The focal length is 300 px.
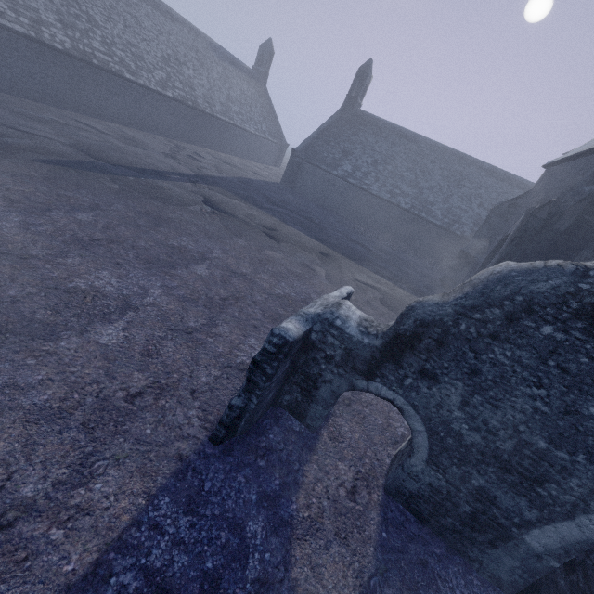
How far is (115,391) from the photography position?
4039 mm

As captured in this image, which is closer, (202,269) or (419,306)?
(419,306)

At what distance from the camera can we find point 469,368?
353 cm

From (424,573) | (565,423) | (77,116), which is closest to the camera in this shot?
(565,423)

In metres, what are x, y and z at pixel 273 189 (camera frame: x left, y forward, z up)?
(1.89, 23.73, 8.57)

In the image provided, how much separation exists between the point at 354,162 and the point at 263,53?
75.9ft

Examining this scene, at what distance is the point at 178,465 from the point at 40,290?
3.87 m

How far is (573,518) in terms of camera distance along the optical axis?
3332 millimetres

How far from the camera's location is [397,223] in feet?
83.5

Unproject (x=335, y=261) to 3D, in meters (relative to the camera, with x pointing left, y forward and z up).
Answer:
(-1.78, 13.70, 1.65)

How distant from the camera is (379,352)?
4.02 metres

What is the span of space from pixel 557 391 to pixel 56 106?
25.2 metres

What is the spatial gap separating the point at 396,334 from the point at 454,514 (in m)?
2.56

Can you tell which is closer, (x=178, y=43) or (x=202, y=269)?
(x=202, y=269)

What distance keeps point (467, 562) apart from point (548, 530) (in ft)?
3.91

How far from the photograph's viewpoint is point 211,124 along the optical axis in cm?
2795

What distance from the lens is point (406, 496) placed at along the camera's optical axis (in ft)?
14.0

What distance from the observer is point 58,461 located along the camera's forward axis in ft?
10.2

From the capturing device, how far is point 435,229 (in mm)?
24375

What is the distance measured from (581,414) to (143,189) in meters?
13.2

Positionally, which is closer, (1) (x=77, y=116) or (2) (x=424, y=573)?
(2) (x=424, y=573)

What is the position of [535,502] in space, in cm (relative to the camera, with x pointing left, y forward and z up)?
(-281, 349, -242)

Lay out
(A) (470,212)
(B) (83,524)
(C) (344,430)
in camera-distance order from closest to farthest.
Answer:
1. (B) (83,524)
2. (C) (344,430)
3. (A) (470,212)
